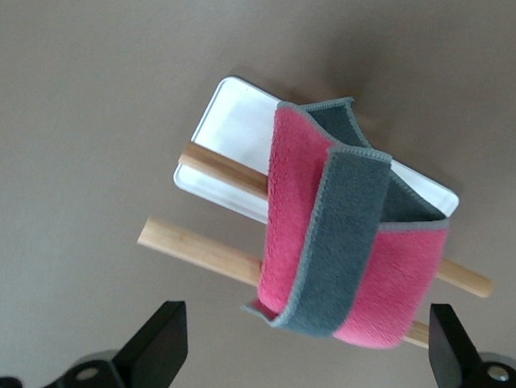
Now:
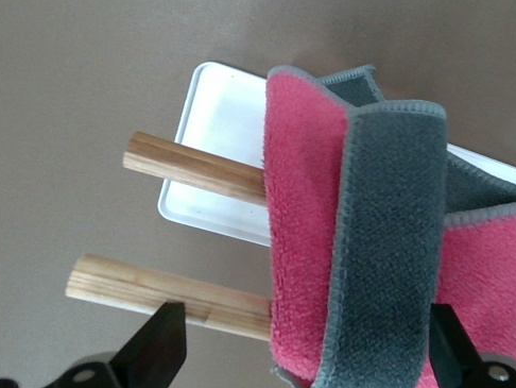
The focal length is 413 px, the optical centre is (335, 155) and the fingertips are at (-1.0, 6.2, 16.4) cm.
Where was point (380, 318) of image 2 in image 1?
[329, 282]
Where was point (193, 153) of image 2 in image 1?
[225, 160]
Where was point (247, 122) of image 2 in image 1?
[251, 124]
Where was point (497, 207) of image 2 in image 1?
[414, 223]
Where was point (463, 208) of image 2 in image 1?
[394, 219]
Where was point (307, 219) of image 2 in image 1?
[292, 215]
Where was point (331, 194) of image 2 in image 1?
[310, 200]
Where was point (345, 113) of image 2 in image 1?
[327, 146]
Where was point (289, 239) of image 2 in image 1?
[279, 226]
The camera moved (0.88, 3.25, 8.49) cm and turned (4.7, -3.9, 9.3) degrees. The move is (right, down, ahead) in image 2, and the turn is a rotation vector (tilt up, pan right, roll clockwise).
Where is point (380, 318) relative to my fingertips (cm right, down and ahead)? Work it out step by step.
Match in image 1: (329, 282)
Lens distortion: small
Without the rotation = (329, 282) rotated by (-4.7, 3.9, -9.3) degrees = (381, 317)
Parallax in x = 381 - 380 = 1 px, too small to triangulate
Estimated depth ≈ 14.2 cm
Right of the camera = (x - centre x) * depth / focal length = (380 - 335) * 14.2 / 413 = 1.5 cm
Down from the camera = (y - centre y) * depth / focal length = (318 - 155) * 14.2 / 413 = 5.6 cm
Offset = (right, down, depth) - fingertips = (1.5, 5.6, 14.2) - (-1.0, 6.2, 16.4) = (2.5, -0.6, -2.2) cm
Between the fingers? maybe
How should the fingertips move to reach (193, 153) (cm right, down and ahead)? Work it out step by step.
Match in image 1: (225, 160)
Lens distortion: small
Without the rotation = (225, 160) rotated by (-4.7, 3.9, -9.3) degrees = (259, 209)
Parallax in x = 259 - 193 = 66 px
Pixels from centre = 259 - 335 = -76 px
Depth = (focal length * move right - pixels from centre * move ahead) / parallax = (413 * 0.88 - (-76) * 8.49) / 66 = (363.44 - (-645.24)) / 66 = 1008.68 / 66 = 15.3 cm
Right of the camera = (x - centre x) * depth / focal length = (193 - 335) * 15.3 / 413 = -5.3 cm
Down from the camera = (y - centre y) * depth / focal length = (153 - 155) * 15.3 / 413 = -0.1 cm
Offset = (right, down, depth) - fingertips = (-5.3, -0.1, 15.3) - (-1.0, 6.2, 16.4) = (-4.3, -6.3, -1.1) cm
Between the fingers? no
